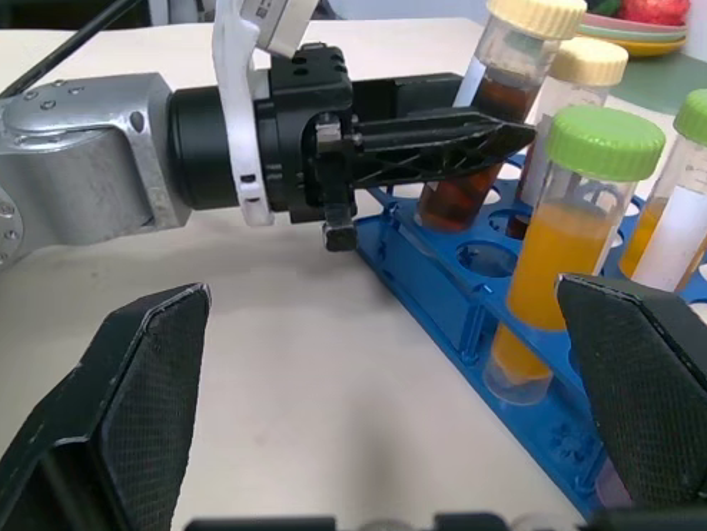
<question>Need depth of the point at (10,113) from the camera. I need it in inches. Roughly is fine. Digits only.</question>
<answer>8</answer>
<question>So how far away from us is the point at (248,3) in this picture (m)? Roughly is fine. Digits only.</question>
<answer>0.19</answer>
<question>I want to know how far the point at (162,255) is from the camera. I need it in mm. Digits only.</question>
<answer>296</answer>
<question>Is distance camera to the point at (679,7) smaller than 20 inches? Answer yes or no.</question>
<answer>no</answer>
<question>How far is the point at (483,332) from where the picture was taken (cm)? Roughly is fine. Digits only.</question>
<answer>24</answer>
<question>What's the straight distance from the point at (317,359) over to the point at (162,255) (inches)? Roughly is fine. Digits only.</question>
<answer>4</answer>
